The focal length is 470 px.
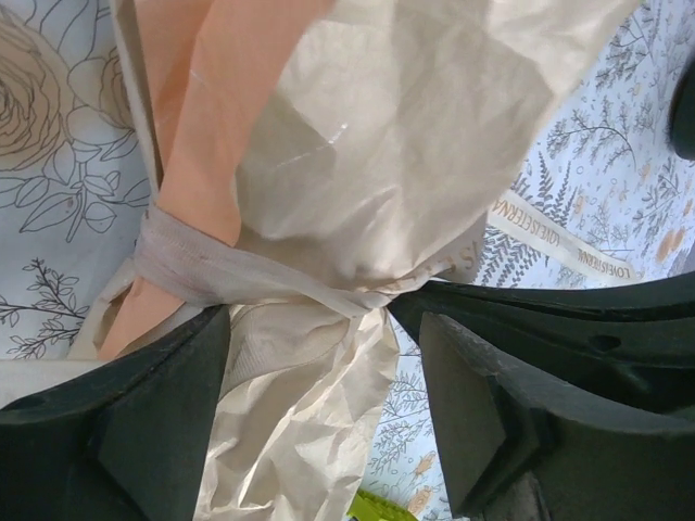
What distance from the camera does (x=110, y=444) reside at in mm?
70

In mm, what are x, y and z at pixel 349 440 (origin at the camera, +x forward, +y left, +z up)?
(206, -1, -80)

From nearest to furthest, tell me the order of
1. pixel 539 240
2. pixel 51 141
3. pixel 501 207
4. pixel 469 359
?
pixel 469 359
pixel 51 141
pixel 501 207
pixel 539 240

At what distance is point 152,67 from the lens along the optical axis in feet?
0.385

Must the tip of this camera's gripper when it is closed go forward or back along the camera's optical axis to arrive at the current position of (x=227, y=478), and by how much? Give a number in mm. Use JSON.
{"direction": "forward", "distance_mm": 30}

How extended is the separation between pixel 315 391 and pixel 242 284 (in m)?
0.065

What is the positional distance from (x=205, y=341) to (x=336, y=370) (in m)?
0.071

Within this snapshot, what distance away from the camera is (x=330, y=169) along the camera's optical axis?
0.420 ft

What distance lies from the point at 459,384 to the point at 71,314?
12.1cm

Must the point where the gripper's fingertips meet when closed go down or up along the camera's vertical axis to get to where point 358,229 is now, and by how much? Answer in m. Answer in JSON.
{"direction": "up", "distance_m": 0.030}

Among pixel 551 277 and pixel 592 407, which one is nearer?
pixel 592 407

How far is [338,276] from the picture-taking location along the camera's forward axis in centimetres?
15.6

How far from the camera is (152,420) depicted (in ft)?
0.285

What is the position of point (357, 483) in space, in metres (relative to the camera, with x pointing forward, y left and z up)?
(0.214, -0.005, -0.103)

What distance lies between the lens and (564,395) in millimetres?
81

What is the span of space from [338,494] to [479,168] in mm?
156

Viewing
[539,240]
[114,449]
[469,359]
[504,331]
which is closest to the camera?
[114,449]

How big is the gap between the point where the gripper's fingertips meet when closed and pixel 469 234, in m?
0.067

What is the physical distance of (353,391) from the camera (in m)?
0.199

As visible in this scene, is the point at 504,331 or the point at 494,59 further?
the point at 504,331

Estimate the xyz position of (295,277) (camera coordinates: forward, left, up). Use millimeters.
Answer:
(140, 16, -5)

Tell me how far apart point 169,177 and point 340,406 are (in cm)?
12.4

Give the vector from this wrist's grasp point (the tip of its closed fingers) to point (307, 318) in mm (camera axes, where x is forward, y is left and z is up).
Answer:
(11, 6, 0)

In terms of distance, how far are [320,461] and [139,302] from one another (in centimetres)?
10.8

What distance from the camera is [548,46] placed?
0.119 metres

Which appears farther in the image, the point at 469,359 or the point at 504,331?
the point at 504,331

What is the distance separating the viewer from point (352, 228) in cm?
14.6
